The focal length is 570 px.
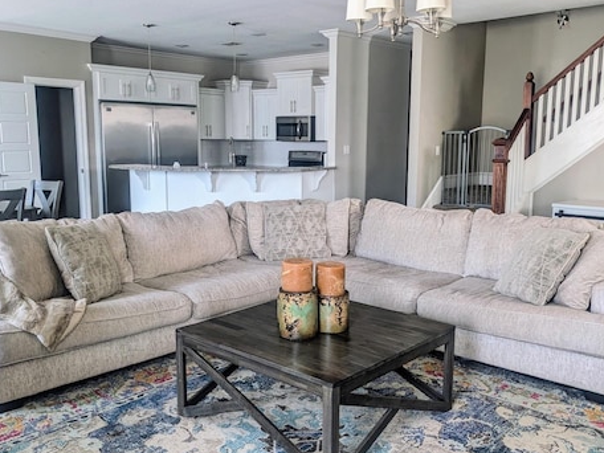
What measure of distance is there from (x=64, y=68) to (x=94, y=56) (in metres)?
0.87

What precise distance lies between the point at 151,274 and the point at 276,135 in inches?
221

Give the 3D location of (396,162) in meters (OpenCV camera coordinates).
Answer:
(1.36, -0.92, 8.24)

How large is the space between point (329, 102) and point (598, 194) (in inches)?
129

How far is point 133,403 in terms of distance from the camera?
9.63ft

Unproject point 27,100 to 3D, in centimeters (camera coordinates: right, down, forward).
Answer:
(-334, -154, 702)

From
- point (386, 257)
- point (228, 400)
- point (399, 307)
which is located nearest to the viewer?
point (228, 400)

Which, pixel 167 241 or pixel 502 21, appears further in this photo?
pixel 502 21

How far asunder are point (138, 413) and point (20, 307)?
0.77m

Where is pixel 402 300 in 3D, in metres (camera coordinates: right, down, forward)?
(0.62, 0.46, 3.58)

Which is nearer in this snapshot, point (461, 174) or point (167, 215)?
point (167, 215)

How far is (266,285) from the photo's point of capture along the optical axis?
383 cm

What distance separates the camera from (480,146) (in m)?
7.69

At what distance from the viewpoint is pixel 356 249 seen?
14.6ft

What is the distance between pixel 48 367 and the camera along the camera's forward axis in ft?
9.53

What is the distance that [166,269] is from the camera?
3872 millimetres

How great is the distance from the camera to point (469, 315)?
3257mm

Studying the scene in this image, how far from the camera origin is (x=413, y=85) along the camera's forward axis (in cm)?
665

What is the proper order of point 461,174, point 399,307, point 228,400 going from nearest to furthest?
point 228,400
point 399,307
point 461,174

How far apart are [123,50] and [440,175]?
16.2ft

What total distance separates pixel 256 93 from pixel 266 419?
752 cm

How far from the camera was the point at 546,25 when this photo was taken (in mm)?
7339

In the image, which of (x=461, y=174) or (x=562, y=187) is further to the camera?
(x=461, y=174)
